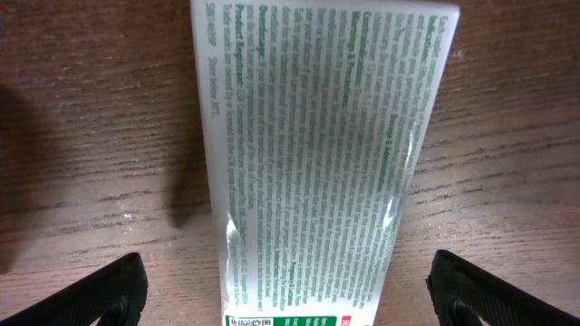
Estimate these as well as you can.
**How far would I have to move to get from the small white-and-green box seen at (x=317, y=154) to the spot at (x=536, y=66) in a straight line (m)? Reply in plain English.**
0.076 meters or so.

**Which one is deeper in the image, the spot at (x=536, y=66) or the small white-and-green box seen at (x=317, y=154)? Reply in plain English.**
the spot at (x=536, y=66)

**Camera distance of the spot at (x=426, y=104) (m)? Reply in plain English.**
Roughly 0.063 meters.

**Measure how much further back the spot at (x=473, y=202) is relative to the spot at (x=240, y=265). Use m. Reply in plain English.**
About 0.030 meters.

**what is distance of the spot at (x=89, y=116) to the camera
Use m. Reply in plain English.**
0.088 meters from the camera.

